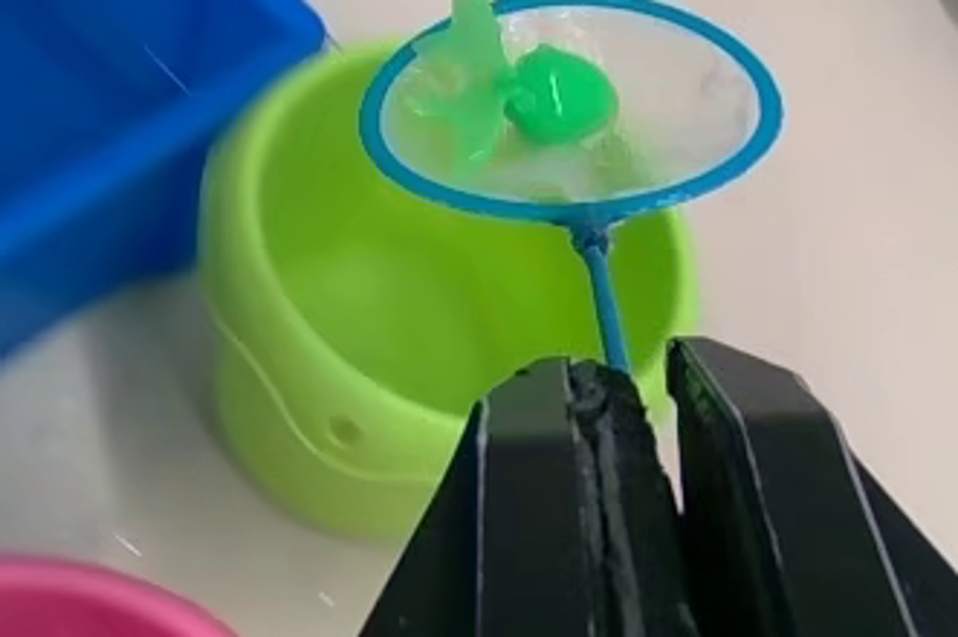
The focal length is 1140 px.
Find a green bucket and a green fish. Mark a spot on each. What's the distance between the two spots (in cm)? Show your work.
Green bucket: at (383, 325), depth ≈ 30.0 cm
Green fish: at (519, 99), depth ≈ 21.2 cm
Difference in the image plane ≈ 6.0 cm
Depth difference = 30.0 − 21.2 = 8.8 cm
Total distance = √(difference in the image plane² + depth difference²) = √(6.0² + 8.8²) = 10.7 cm
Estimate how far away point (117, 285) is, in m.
0.29
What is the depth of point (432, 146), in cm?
20.7
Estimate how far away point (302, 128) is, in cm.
26.2
